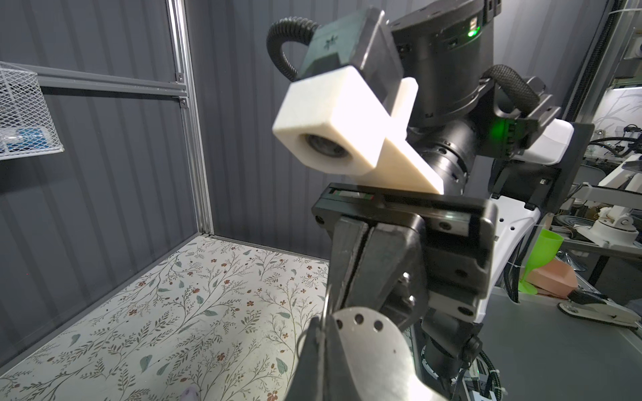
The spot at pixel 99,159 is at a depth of 51.8 centimeters.
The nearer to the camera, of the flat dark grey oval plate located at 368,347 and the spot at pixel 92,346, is the flat dark grey oval plate located at 368,347.
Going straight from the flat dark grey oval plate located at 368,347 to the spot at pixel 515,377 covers 56.4 centimeters.
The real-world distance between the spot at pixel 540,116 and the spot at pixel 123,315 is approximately 75.7 centimeters.
